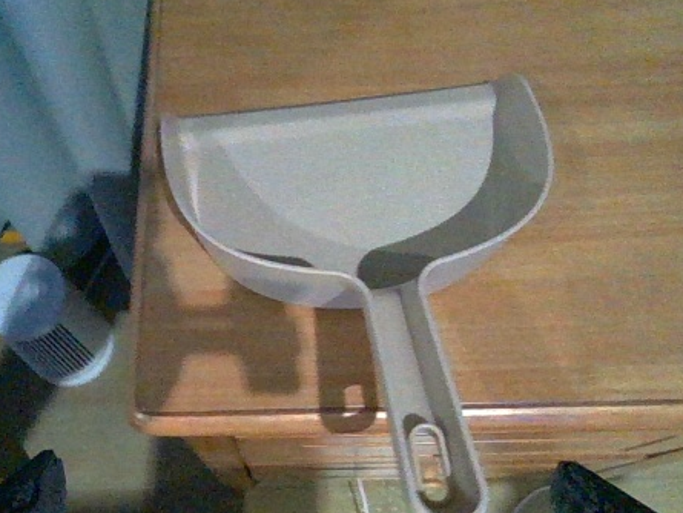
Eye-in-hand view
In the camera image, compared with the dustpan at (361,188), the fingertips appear lower.
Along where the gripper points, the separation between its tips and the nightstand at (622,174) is 0.31 meters.
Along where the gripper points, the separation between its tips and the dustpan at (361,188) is 0.32 meters.
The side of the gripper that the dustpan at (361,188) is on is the right.
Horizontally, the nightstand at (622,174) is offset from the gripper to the right.
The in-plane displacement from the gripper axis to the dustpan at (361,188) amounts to 0.06 meters right and 0.04 meters down.
